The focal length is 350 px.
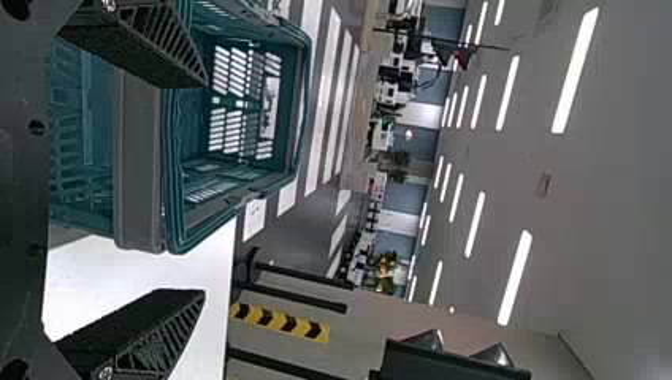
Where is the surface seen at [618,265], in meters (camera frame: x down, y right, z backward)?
(0.547, 2.006, -2.415)

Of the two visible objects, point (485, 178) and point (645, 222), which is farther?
point (485, 178)

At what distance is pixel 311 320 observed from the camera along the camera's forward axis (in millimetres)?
2651

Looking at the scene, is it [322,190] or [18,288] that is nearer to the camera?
[18,288]

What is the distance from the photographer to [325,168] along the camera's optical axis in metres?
5.243

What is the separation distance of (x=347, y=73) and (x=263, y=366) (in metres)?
4.638

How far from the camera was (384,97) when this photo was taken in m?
9.049

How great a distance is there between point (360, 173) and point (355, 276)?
372.9 centimetres

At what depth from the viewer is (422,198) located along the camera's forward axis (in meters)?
11.861

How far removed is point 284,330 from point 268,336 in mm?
238

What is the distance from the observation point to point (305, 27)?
3.114m

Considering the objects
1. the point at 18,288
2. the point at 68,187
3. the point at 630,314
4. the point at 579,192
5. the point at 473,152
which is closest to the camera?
the point at 18,288

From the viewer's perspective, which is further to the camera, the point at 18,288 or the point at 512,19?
the point at 512,19

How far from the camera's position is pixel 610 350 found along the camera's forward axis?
232.9 centimetres

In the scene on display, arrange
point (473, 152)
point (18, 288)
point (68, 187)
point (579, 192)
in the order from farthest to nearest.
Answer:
1. point (473, 152)
2. point (579, 192)
3. point (68, 187)
4. point (18, 288)

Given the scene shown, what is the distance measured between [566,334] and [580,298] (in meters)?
0.353

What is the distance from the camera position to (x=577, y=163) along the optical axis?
323.8cm

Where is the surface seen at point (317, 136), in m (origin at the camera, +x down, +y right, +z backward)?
(-0.651, -0.232, -4.354)

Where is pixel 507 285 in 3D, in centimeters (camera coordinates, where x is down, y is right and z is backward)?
(119.6, 210.1, -418.1)

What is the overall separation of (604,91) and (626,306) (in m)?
1.880

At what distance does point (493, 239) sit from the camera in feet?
17.148

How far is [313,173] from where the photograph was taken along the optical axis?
447.8cm

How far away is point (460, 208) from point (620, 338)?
5.727m
